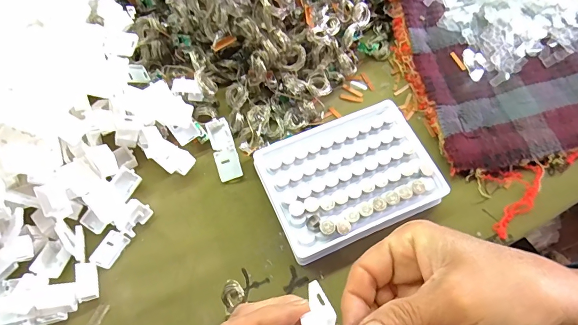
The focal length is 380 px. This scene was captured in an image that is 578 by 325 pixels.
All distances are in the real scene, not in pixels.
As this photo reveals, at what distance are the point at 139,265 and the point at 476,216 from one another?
10.82 inches

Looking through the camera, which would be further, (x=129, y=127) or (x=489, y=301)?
(x=129, y=127)

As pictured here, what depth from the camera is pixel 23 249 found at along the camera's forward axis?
0.908 ft

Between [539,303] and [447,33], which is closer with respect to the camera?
[539,303]

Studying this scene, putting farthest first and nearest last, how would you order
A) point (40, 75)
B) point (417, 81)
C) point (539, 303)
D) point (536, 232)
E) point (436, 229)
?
1. point (536, 232)
2. point (417, 81)
3. point (40, 75)
4. point (436, 229)
5. point (539, 303)

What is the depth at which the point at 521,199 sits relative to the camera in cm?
31.1

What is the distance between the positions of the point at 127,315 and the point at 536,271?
0.266 metres

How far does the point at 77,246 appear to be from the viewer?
0.288m

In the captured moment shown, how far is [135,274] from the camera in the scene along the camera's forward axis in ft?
0.957

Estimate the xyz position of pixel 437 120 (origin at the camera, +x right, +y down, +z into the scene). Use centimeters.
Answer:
(13.1, -3.7, 33.2)

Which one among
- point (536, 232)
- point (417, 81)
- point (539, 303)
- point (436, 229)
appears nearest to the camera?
point (539, 303)

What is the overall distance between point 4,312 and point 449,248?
296 millimetres

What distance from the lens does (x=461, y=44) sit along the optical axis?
36.2 centimetres

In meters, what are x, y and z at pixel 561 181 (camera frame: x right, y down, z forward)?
(0.230, 0.016, 0.318)

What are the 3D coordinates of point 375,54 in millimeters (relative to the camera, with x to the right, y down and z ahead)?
(86, -108, 379)

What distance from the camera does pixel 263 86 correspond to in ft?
1.161

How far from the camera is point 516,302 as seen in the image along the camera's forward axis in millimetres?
184

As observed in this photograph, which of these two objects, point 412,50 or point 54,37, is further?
point 412,50

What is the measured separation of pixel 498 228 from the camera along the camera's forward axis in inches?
11.76

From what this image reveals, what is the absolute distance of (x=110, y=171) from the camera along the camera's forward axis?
30.6 centimetres

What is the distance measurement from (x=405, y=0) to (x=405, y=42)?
43mm

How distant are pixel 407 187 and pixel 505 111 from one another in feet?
0.418

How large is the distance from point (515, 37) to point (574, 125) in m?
0.100
